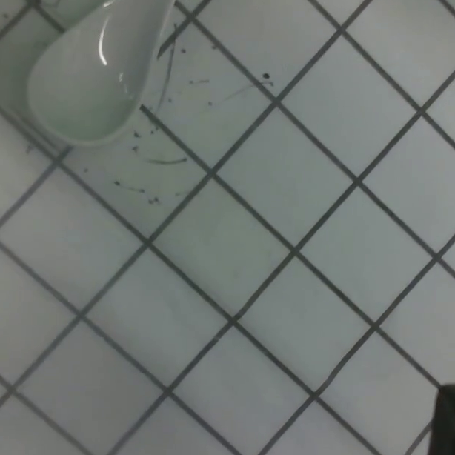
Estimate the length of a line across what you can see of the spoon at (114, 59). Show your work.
Actual size ~ 3.6 cm
Endpoints: (55, 40), (150, 71)
Size in pixels = sqrt((150 - 55)**2 + (71 - 40)**2) = 100 px
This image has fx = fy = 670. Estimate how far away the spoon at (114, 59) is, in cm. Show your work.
Depth = focal length * actual size / size in pixels = 670 * 3.6 / 100 = 24.1 cm
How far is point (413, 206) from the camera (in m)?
0.290
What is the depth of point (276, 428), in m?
0.285
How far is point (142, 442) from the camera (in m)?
0.277
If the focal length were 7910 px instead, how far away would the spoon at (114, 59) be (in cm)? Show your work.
Depth = focal length * actual size / size in pixels = 7910 * 3.6 / 100 = 284.8 cm
